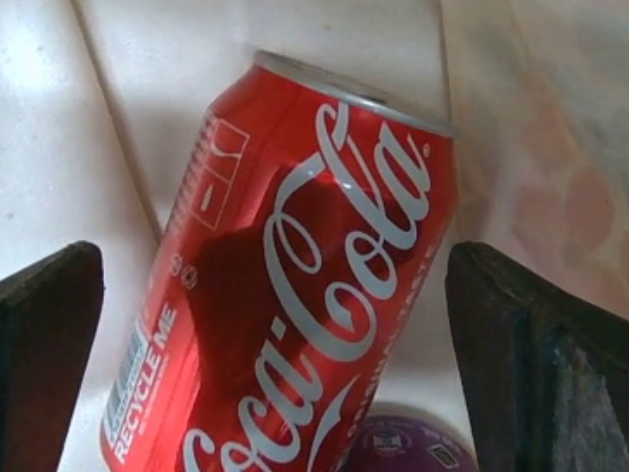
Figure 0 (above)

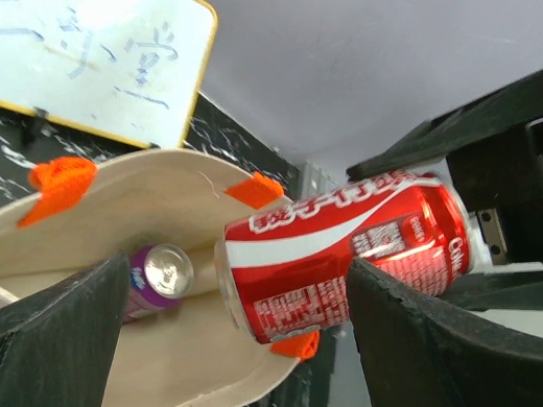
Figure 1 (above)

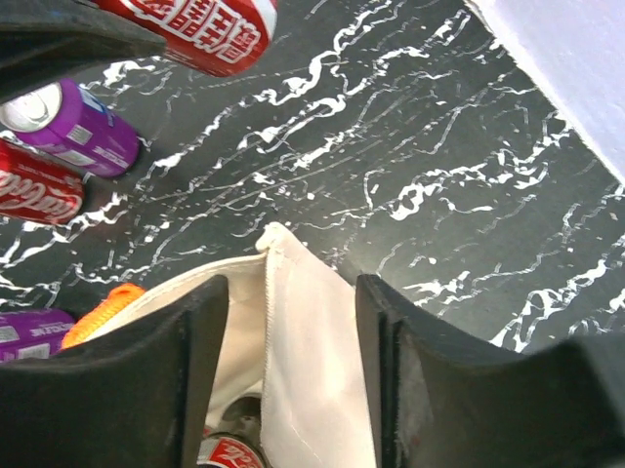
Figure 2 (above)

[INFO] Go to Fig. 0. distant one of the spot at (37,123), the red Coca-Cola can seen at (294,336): The spot at (37,123).
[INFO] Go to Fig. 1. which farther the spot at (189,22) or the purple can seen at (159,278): The spot at (189,22).
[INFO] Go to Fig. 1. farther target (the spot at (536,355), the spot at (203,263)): The spot at (203,263).
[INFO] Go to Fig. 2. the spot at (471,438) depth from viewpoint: 6 centimetres.
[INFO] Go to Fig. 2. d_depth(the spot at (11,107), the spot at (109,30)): 17 centimetres.
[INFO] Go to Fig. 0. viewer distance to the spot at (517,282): 12 centimetres.
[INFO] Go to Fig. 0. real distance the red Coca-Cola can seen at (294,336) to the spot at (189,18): 10 centimetres.
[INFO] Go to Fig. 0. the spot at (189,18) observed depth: 19 centimetres.
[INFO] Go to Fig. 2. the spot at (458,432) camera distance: 6 centimetres.
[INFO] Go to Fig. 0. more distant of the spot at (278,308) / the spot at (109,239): The spot at (109,239).
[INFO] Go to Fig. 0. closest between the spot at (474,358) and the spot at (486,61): The spot at (474,358).
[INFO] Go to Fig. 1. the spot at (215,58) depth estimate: 70 centimetres.
